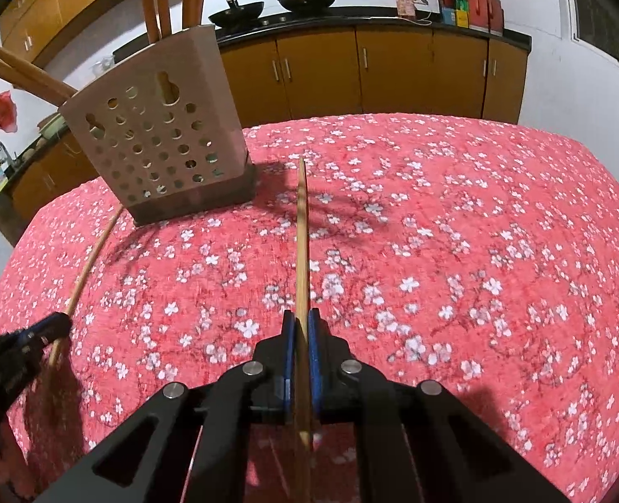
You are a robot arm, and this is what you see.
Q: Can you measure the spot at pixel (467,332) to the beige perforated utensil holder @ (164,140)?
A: approx. 22.8 cm
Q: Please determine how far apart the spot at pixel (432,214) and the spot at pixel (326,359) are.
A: approx. 13.5 cm
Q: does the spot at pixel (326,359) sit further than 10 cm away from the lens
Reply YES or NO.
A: NO
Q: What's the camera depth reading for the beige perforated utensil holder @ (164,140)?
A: approx. 15.2 cm
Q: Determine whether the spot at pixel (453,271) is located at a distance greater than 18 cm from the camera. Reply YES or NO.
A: NO
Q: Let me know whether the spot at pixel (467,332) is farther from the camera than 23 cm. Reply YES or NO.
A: NO
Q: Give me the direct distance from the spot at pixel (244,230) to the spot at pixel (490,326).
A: approx. 17.3 cm
